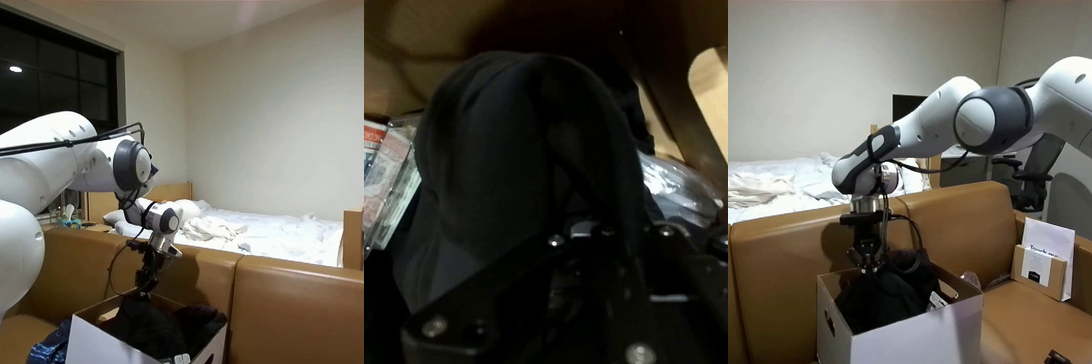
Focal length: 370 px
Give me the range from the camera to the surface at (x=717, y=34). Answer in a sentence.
The surface at (x=717, y=34) has a depth from the camera of 9.0 in.
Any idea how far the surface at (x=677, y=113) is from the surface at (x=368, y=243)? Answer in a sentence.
The Euclidean distance from the surface at (x=677, y=113) to the surface at (x=368, y=243) measures 12.2 in.
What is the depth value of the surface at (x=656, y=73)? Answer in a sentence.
In camera coordinates, the surface at (x=656, y=73) has a depth of 15.1 in.
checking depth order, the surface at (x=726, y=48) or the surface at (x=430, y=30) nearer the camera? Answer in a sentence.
In the depth comparison of the surface at (x=726, y=48) and the surface at (x=430, y=30), the closer one is the surface at (x=726, y=48).
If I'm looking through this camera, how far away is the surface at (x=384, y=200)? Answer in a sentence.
The surface at (x=384, y=200) sits 11.9 in from the camera.
